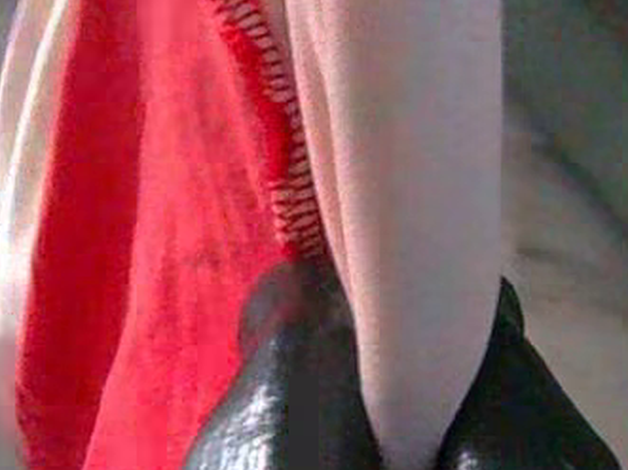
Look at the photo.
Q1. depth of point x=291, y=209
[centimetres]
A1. Looks like 8 cm.

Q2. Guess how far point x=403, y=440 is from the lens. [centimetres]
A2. Roughly 6 cm from the viewpoint.

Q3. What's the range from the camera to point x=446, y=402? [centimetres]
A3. Approximately 6 cm.

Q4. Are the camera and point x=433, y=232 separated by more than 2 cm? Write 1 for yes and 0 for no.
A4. 1

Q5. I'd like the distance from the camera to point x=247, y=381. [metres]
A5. Somewhere near 0.06 m.

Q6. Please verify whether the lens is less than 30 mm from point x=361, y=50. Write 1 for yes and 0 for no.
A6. 0

